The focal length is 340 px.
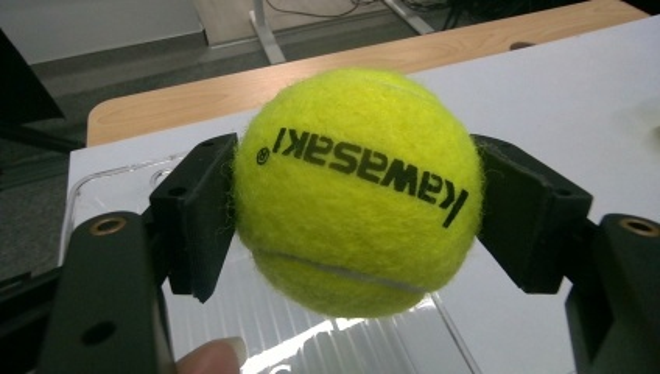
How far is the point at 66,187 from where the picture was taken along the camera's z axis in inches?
42.86

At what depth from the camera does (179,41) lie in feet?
5.365

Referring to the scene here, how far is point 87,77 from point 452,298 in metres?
1.747

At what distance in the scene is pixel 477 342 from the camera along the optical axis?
203 mm

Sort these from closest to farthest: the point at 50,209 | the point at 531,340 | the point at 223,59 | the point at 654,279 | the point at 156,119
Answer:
the point at 654,279
the point at 531,340
the point at 156,119
the point at 50,209
the point at 223,59

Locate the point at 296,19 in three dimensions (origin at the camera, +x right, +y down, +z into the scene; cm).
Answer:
(-17.1, -89.8, 180.7)

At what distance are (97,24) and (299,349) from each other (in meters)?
1.800

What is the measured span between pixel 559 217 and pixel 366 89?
5.3 cm

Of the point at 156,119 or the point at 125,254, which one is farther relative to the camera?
the point at 156,119

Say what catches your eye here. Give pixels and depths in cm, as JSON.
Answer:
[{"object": "yellow tennis ball", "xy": [354, 187], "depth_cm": 7.7}]

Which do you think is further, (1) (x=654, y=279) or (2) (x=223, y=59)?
(2) (x=223, y=59)

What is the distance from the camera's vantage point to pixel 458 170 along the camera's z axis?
0.083 meters

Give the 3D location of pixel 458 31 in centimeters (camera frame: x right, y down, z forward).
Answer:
(18.9, -22.4, 48.7)

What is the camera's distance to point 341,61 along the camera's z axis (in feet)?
1.429

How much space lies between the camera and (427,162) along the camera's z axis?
0.258 ft

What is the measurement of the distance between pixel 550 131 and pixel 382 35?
159.1 centimetres

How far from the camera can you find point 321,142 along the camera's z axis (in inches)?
3.08

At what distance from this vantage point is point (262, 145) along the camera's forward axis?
8.5 cm
